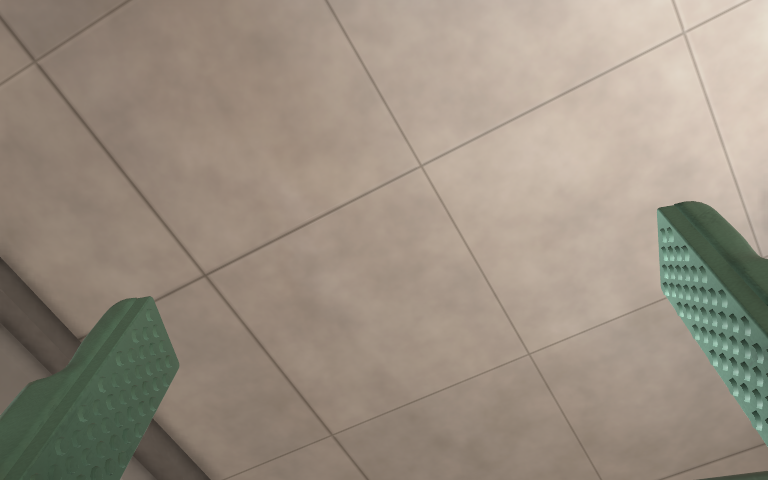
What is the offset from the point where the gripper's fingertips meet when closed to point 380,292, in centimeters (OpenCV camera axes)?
(-1.1, 9.7, 125.7)

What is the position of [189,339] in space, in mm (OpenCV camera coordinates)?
(-421, 215, 1477)

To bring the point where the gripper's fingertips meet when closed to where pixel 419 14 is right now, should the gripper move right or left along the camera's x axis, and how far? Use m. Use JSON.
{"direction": "right", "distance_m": 0.056}

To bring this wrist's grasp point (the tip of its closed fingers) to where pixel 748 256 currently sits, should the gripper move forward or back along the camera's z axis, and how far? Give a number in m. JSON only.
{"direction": "back", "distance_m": 0.036}

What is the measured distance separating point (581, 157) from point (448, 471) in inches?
33.04

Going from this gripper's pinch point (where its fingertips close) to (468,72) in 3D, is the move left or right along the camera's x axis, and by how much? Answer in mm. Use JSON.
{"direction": "right", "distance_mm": 143}

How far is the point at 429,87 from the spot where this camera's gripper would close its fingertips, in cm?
109.0

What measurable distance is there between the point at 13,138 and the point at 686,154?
1241 mm

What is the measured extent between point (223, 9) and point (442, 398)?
934 millimetres

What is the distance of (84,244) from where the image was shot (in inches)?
53.90

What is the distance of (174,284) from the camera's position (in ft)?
4.63

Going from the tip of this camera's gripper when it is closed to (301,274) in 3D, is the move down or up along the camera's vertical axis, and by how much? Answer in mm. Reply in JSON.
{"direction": "down", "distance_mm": 59}

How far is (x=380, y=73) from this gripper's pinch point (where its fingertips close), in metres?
1.08

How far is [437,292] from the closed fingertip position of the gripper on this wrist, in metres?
1.26

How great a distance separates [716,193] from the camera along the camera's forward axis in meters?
1.29

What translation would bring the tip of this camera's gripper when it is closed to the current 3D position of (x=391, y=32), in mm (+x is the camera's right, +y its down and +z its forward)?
(9, -364, 1007)

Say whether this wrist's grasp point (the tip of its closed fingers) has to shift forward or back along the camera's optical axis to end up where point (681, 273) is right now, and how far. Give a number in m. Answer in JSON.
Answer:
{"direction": "back", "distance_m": 0.023}

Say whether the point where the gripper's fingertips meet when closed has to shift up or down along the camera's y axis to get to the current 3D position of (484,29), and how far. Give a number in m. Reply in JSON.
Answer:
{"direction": "up", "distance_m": 0.367}

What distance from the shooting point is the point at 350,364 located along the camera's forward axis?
150.1 cm

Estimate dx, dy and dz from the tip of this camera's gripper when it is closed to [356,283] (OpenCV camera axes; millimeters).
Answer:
(-60, 78, 1248)
